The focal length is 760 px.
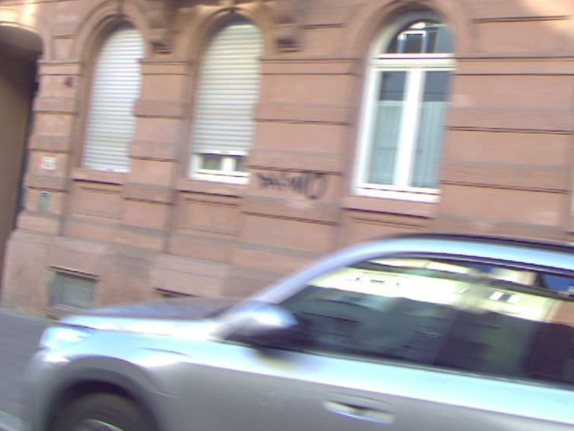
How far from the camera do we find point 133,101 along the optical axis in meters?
9.59

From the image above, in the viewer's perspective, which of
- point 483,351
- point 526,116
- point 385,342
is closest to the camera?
point 483,351

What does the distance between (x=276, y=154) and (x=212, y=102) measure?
4.42 ft

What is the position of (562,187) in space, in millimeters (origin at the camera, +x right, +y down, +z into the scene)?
(2303, -223, 6160)

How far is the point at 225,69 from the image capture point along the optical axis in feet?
28.8

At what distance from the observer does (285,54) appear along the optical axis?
316 inches

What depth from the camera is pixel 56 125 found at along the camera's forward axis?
10.1 metres

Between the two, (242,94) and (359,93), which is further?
(242,94)

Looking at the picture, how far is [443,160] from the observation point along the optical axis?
6.85 m

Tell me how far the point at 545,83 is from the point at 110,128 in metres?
5.63

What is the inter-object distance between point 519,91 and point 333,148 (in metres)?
1.92

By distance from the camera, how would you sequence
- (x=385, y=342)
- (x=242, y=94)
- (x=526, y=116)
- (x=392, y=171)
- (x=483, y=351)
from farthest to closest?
1. (x=242, y=94)
2. (x=392, y=171)
3. (x=526, y=116)
4. (x=385, y=342)
5. (x=483, y=351)

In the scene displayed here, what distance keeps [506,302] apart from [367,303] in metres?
1.72

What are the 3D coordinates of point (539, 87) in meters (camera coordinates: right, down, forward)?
(2.18, -1.05, 6.37)

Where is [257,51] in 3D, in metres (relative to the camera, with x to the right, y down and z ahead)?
(-0.31, -1.74, 8.54)

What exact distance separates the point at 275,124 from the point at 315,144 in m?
0.57

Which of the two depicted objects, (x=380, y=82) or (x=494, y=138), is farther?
(x=380, y=82)

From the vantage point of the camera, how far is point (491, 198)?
6535mm

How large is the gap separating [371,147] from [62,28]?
4738 millimetres

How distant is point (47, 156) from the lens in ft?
33.3

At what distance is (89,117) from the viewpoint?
394 inches

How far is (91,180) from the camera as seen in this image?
9.73m

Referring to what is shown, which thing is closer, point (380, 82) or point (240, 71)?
point (380, 82)
